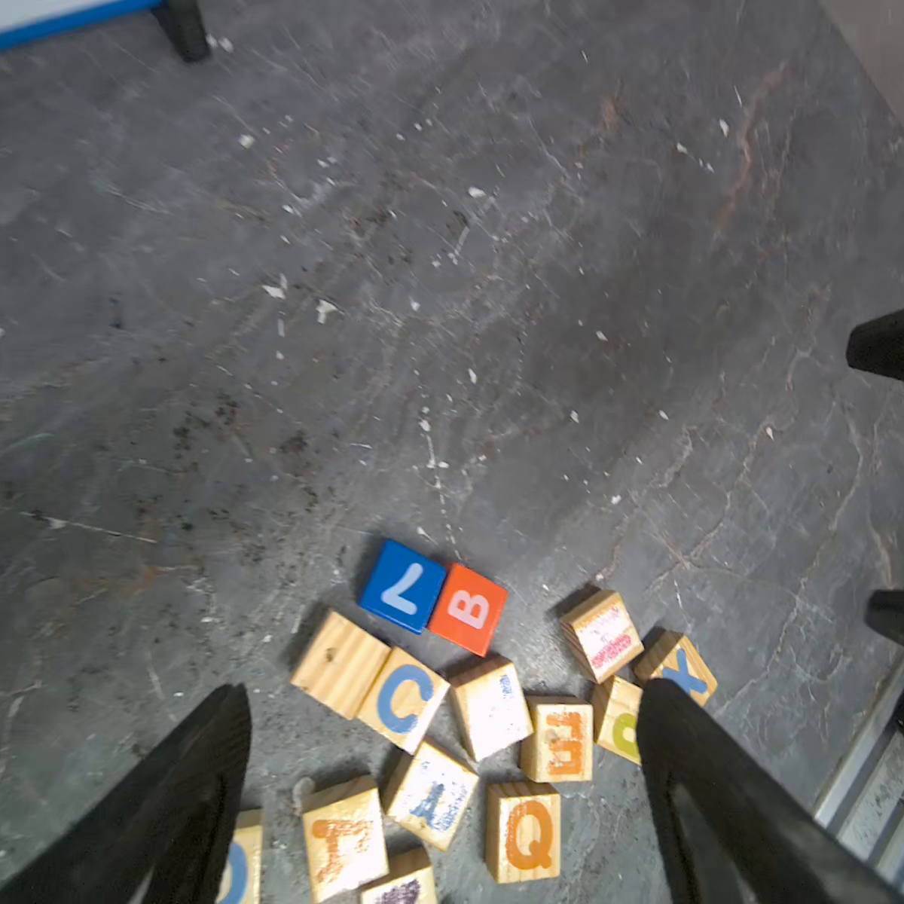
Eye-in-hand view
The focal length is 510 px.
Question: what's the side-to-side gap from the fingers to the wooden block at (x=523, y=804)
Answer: Right 3.4 centimetres.

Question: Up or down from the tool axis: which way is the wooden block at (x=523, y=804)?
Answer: Down.

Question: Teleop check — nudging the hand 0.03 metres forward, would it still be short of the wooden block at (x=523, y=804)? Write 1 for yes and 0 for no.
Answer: 1

